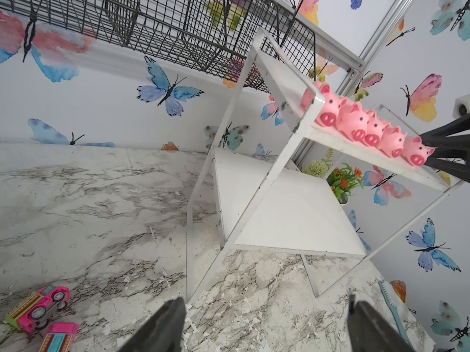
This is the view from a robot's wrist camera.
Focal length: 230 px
Would you say the pink pig at (x=391, y=145) is left or right of the gripper? Tell me briefly.
Looks like right.
gripper pushed 9.6 inches where it points... still short of the pink pig at (x=391, y=145)? Return a boolean.
False
